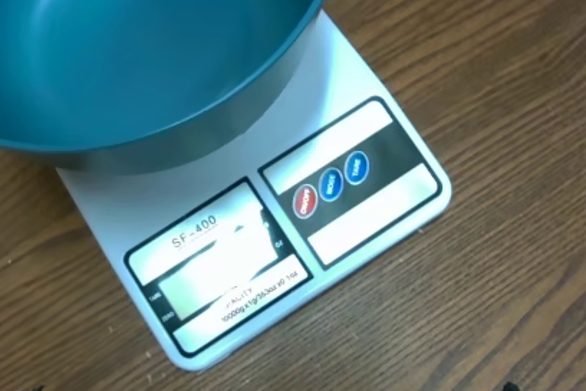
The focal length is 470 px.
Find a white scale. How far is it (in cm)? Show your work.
Position in the image: (233, 233)
Edges: (120, 278), (395, 103)
Size in pixels = sqrt((395 - 120)^2 + (278 - 103)^2) = 326 px
Real size: about 15.1 cm
Distance from the camera = focal length * real size / size in pixels = 470 * 15.1 / 326 = 21.8 cm
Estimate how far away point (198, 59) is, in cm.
21.4
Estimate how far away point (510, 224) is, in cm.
22.5
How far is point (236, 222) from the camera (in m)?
0.213
